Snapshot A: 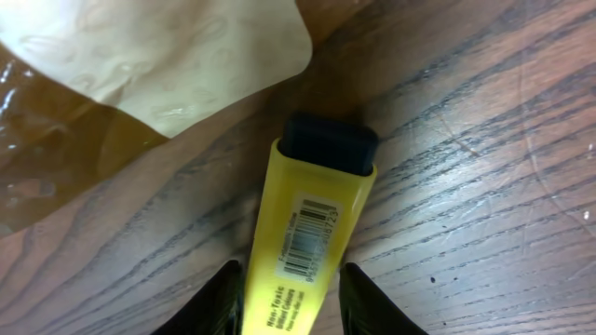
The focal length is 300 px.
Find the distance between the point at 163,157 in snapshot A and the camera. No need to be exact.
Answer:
I'd estimate 9 cm.
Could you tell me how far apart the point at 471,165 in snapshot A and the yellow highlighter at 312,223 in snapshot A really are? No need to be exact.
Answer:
Looks like 5 cm.
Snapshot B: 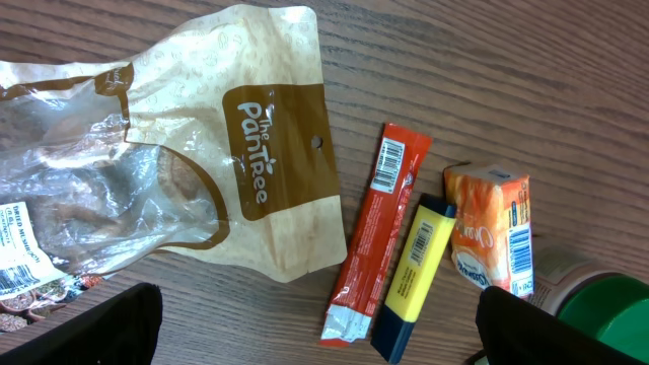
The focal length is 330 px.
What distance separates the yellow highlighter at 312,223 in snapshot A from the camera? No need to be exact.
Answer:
Somewhere near 8 cm.
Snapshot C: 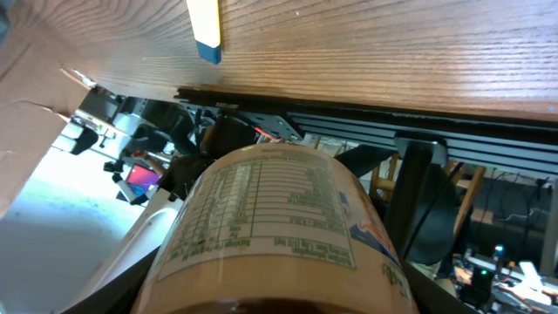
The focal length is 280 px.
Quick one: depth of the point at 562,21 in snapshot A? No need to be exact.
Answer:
Roughly 6 cm from the viewpoint.
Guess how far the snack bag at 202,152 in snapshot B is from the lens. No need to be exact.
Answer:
About 17 cm.
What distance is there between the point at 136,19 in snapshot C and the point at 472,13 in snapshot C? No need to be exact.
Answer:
I get 33 cm.
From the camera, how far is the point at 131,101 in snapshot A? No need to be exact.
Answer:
About 7 cm.
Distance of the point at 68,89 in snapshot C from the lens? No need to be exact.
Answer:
It's 77 cm away.
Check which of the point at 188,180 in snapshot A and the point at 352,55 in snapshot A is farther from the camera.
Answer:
Looks like the point at 188,180 in snapshot A.
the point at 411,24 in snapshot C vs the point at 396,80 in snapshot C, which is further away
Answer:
Probably the point at 396,80 in snapshot C.
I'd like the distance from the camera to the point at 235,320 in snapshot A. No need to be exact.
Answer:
Looks like 8 cm.
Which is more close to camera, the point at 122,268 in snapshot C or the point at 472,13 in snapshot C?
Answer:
the point at 472,13 in snapshot C
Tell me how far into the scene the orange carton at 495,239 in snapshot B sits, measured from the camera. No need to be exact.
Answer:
It's 18 cm away.
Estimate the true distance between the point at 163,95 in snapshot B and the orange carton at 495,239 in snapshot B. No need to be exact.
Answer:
~19 cm
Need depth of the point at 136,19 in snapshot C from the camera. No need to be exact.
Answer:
Looks like 33 cm.
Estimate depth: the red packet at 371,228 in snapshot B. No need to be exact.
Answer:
21 cm from the camera.
